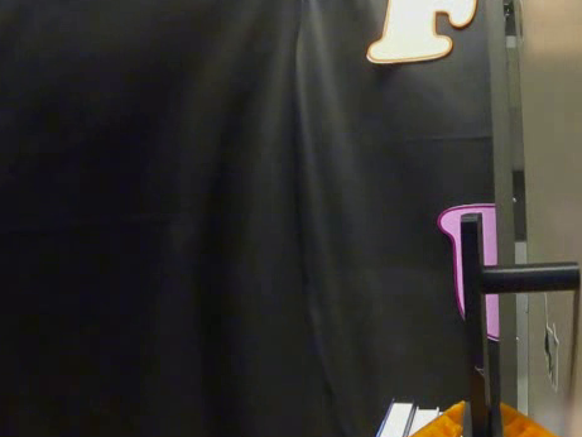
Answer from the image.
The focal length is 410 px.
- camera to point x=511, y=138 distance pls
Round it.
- In this image, the depth of point x=511, y=138 is roughly 26 cm.
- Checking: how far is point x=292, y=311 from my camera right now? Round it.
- Looking through the camera, point x=292, y=311 is about 75 cm away.
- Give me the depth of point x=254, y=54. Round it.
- From the lens, point x=254, y=54 is about 68 cm away.
